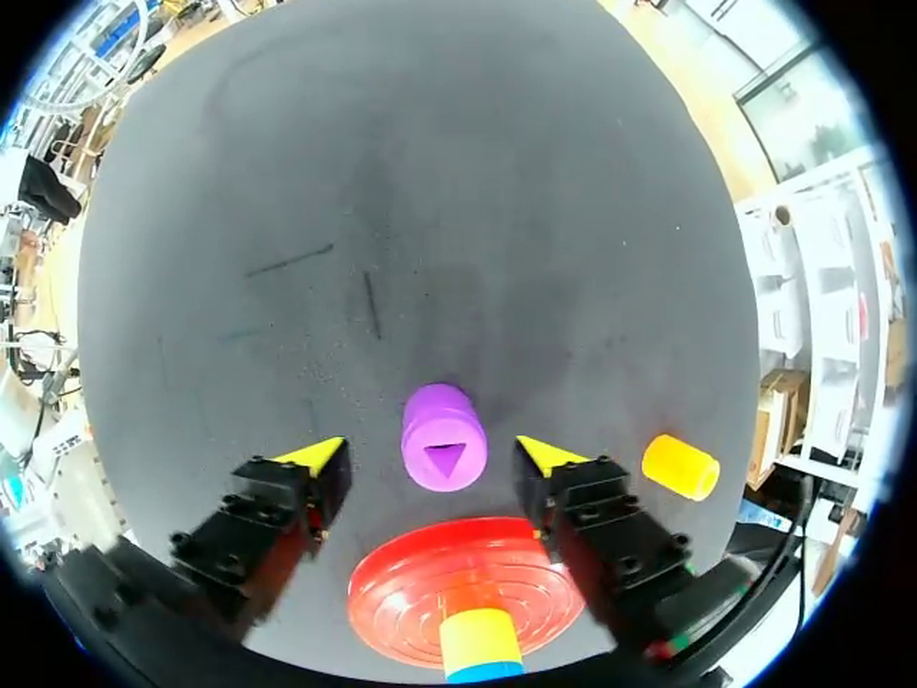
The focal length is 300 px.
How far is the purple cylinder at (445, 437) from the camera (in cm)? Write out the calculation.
Actual size ≈ 2.8 cm
Edge pixels: (403, 437), (485, 437)
Size in the image = 485 − 403 = 82 px
Distance from the camera = focal length × actual size ÷ size in the image = 300 × 2.8 ÷ 82 = 10.2 cm
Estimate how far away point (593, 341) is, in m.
0.153
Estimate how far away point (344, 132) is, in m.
0.146
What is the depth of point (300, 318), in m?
0.147
